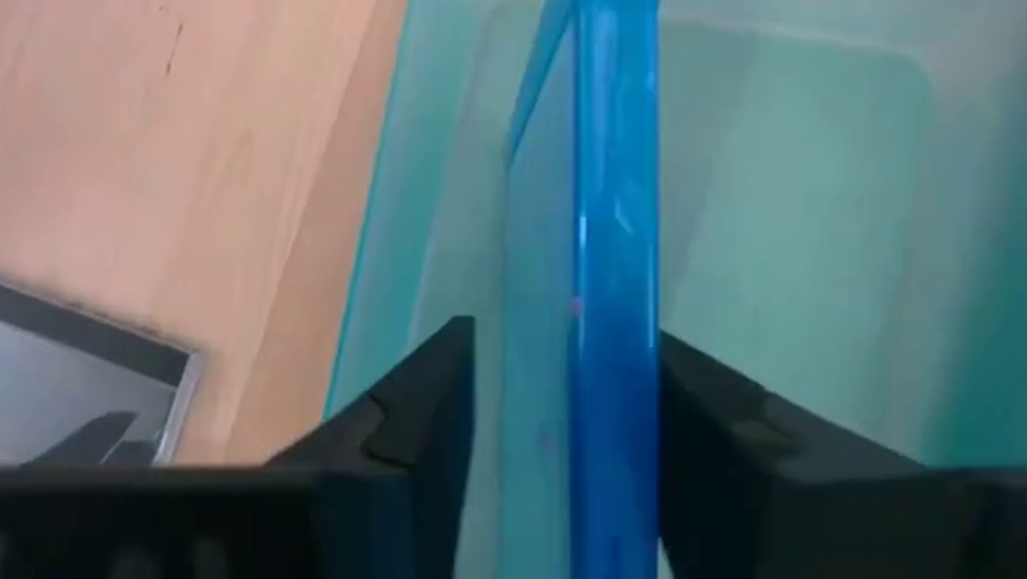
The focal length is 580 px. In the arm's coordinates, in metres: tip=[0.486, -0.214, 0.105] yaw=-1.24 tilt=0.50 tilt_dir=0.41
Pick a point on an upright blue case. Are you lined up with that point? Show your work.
Upright blue case: pixel (615, 199)
Going straight down, the gripper lands at: (536, 349)
Gap right in the image ≈ 0.008 m
Gap up in the image ≈ 0.020 m
Image right, in the arm's axes = (cos(yaw), sin(yaw)) = (cos(-1.24), sin(-1.24)) = (0.325, -0.946)
Image up, in the arm's axes = (-sin(yaw), cos(yaw)) = (0.946, 0.325)
Move = gap right × image right + gap up × image up = 0.008 × (0.325, -0.946) + 0.020 × (0.946, 0.325) = (0.022, -0.001) m
New position = tip + move = (0.486, -0.214) + (0.022, -0.001) = (0.508, -0.215) m
Distance to move = √(0.022² + (-0.001)²) = 0.022 m
Lined up (within 0.02 m)? 0.022 ≥ 0.02, so no
